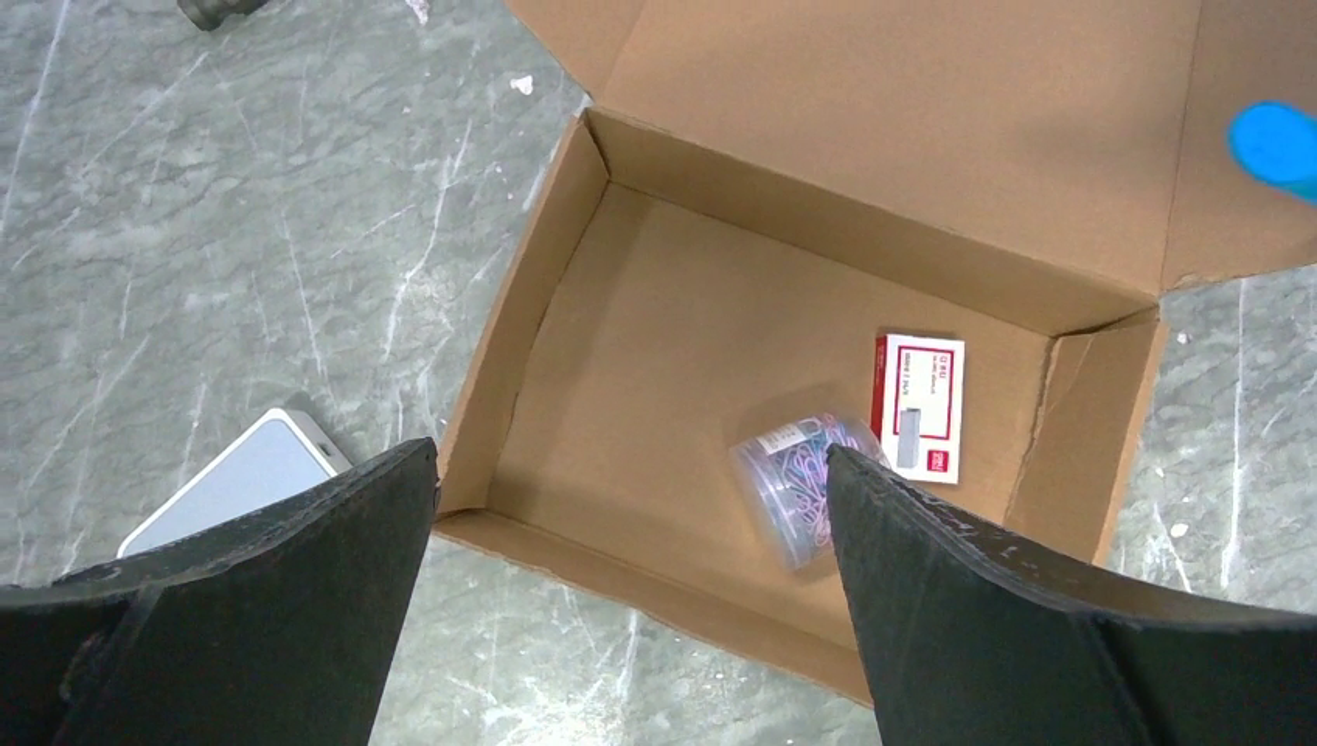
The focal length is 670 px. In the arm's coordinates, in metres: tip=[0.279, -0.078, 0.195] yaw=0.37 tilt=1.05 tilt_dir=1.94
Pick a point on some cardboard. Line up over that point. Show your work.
Cardboard: at (825, 185)
Where the gripper would land: (644, 474)
Offset right in the image ~ 0.077 m
Offset up in the image ~ 0.120 m
Image right, in the arm's axes = (cos(yaw), sin(yaw)) = (cos(0.37), sin(0.37)) = (0.932, 0.362)
Image up, in the arm's axes = (-sin(yaw), cos(yaw)) = (-0.362, 0.932)
Move = offset right * image right + offset up * image up = 0.077 * (0.932, 0.362) + 0.120 * (-0.362, 0.932) = (0.028, 0.140) m
Target = tip + move = (0.279, -0.078) + (0.028, 0.140) = (0.307, 0.062) m
Length of the move = sqrt(0.028**2 + 0.140**2) = 0.143 m
Lined up before the move (within 0.02 m)? 0.143 >= 0.02, so no
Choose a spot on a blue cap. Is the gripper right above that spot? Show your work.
Blue cap: at (1274, 131)
Where the gripper would land: (644, 474)
Offset right in the image ~ 0.162 m
Offset up in the image ~ 0.082 m
Image right, in the arm's axes = (cos(yaw), sin(yaw)) = (cos(0.37), sin(0.37)) = (0.932, 0.362)
Image up, in the arm's axes = (-sin(yaw), cos(yaw)) = (-0.362, 0.932)
Move = offset right * image right + offset up * image up = 0.162 * (0.932, 0.362) + 0.082 * (-0.362, 0.932) = (0.121, 0.135) m
Target = tip + move = (0.279, -0.078) + (0.121, 0.135) = (0.400, 0.057) m
Length of the move = sqrt(0.121**2 + 0.135**2) = 0.181 m
Lined up (within 0.02 m)? 0.181 >= 0.02, so no
